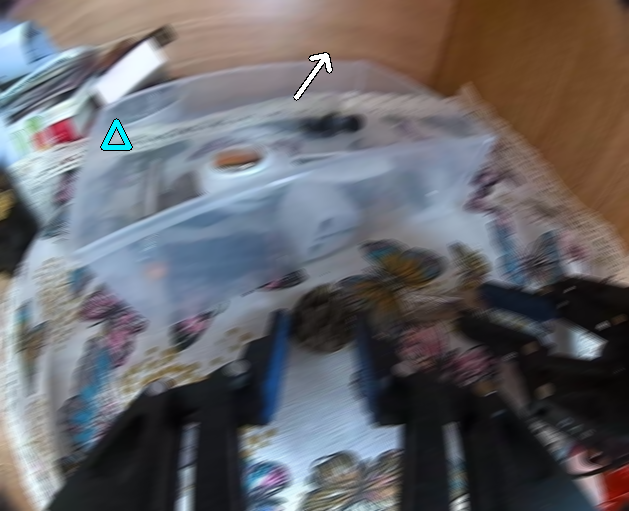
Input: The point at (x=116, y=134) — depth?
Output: 161 millimetres
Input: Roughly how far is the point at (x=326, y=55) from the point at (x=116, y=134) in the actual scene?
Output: 285 millimetres
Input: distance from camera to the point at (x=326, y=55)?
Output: 291 millimetres
